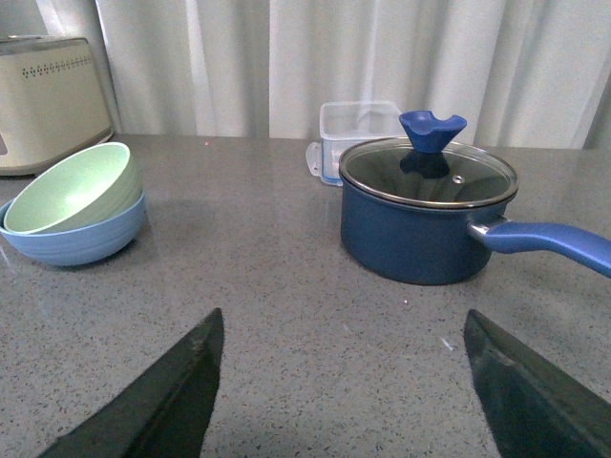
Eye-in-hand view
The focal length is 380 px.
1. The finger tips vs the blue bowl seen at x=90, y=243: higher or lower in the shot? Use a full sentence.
The finger tips are lower in the shot.
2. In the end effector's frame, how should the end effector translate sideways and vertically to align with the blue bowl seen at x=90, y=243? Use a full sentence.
Aligning the claw with the blue bowl seen at x=90, y=243 in the gripper's own frame takes 20.9 centimetres to the left and 11.4 centimetres down.
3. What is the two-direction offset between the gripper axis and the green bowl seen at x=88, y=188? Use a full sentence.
In the gripper's frame, pointing the fingers straight at the green bowl seen at x=88, y=188 calls for a shift of 26.0 centimetres to the left and 10.3 centimetres down.
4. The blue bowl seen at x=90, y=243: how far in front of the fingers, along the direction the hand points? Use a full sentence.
Along where the gripper points, the separation between its tips and the blue bowl seen at x=90, y=243 is 22.2 centimetres.
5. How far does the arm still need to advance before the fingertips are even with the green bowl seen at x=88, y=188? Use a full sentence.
Counting only the direction the gripper points, the green bowl seen at x=88, y=188 is ahead of the jaw tips by 32.6 centimetres.
